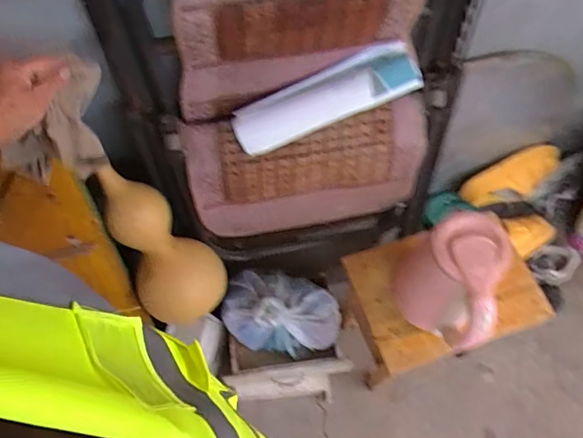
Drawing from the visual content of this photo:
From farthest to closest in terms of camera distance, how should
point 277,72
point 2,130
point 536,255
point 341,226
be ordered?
point 536,255
point 341,226
point 277,72
point 2,130

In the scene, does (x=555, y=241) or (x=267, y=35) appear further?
(x=555, y=241)

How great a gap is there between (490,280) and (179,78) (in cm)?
58.3

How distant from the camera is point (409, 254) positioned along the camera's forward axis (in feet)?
3.003

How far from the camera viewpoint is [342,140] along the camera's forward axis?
0.855 m

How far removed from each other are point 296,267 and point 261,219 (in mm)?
282

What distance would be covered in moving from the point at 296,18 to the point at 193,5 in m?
0.145

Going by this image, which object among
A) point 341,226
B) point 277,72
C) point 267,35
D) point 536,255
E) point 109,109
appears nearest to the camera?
point 267,35

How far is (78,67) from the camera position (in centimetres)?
58.3

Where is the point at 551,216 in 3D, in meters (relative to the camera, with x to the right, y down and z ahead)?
(0.778, -0.006, 1.468)

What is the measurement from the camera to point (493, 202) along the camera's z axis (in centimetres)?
140.6

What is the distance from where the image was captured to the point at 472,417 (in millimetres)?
1257

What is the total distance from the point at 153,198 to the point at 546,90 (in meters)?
0.929

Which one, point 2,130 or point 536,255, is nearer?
point 2,130

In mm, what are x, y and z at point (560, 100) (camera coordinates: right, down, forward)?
(658, -291, 1199)

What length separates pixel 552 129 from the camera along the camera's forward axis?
4.269 feet

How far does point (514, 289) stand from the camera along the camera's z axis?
92.8cm

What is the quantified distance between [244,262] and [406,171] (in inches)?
18.03

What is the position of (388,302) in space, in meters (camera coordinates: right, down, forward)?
(0.183, 0.158, 0.929)

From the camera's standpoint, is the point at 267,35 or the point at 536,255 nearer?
the point at 267,35

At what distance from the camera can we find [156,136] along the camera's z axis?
86.2 cm

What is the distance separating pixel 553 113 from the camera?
1242 millimetres

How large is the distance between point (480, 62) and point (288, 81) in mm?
420
